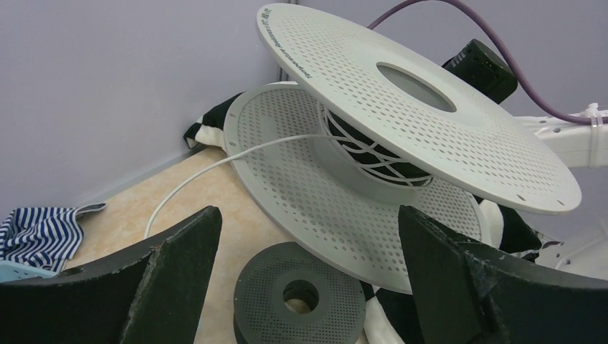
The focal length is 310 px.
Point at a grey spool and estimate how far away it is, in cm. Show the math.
Location: (285, 275)
Edge pixels: (234, 293), (362, 293)
Apparent size = 362 − 234 = 128 px
Real size ≈ 19.6 cm
Depth = focal length × real size ÷ apparent size = 310 × 19.6 ÷ 128 = 47.5 cm
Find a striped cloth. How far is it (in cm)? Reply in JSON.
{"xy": [41, 231], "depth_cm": 50.3}
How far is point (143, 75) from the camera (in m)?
0.62
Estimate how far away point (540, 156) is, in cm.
17.0
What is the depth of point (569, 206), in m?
0.13
